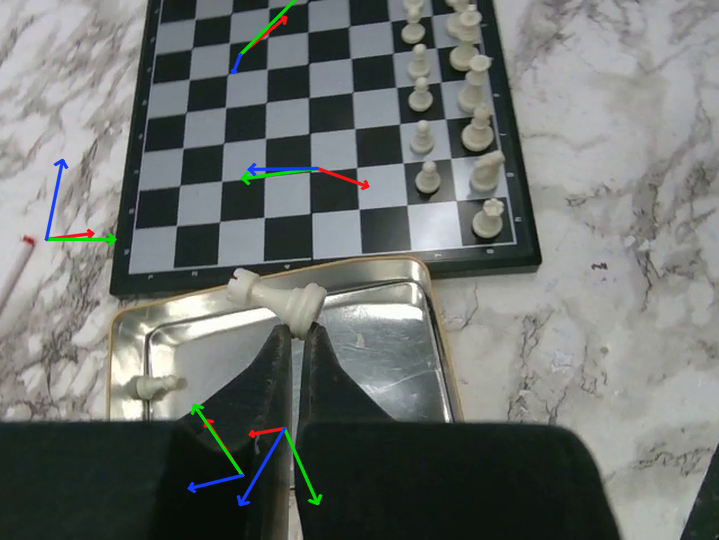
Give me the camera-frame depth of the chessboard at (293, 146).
13.5 in

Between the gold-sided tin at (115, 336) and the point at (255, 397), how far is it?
9.0 in

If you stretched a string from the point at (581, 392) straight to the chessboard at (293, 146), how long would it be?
9.5 in

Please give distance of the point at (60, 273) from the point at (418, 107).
11.3 in

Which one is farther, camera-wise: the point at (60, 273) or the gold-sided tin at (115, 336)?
the point at (60, 273)

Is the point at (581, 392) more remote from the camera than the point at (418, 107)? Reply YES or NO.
NO

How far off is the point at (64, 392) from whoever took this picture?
12.4 in

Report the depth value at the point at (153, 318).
11.8 in

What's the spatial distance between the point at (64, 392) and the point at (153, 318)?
3.5 in

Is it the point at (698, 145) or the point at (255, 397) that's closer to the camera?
the point at (255, 397)

